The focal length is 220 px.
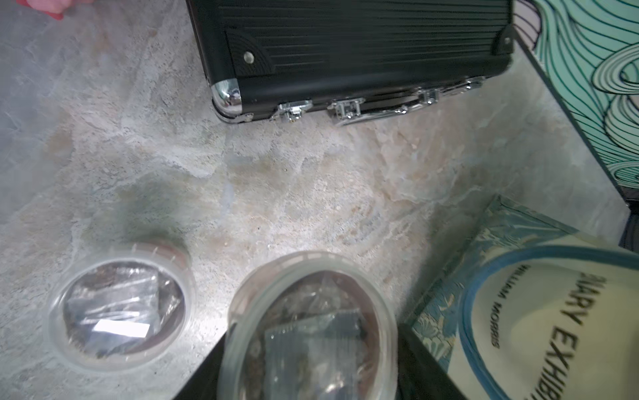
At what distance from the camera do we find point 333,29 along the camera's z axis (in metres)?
0.16

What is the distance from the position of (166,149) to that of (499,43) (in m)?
0.31

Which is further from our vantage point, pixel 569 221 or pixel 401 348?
pixel 569 221

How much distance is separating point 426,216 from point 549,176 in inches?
11.82

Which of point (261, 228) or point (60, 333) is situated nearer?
point (60, 333)

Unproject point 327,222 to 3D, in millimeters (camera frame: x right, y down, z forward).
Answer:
(13, 19, 239)

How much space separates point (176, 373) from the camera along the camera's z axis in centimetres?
20.2

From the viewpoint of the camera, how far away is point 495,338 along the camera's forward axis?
192 mm

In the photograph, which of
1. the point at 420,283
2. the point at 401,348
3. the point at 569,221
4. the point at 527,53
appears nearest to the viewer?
the point at 401,348

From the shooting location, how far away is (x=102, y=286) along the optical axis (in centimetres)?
12.4

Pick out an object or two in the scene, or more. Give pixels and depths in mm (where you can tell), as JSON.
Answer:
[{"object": "black hard case", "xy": [345, 52], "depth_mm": 162}, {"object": "small clear-lidded seed jar", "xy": [308, 329]}]

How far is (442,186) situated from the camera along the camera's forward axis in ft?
0.98

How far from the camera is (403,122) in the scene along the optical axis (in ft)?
0.85

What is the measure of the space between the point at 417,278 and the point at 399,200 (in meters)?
0.11

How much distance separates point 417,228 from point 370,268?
8.1cm

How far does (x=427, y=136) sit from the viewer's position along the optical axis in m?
0.28

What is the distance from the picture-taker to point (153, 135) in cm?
17.3

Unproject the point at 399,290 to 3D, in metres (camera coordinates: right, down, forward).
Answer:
(0.109, 0.105, 0.291)
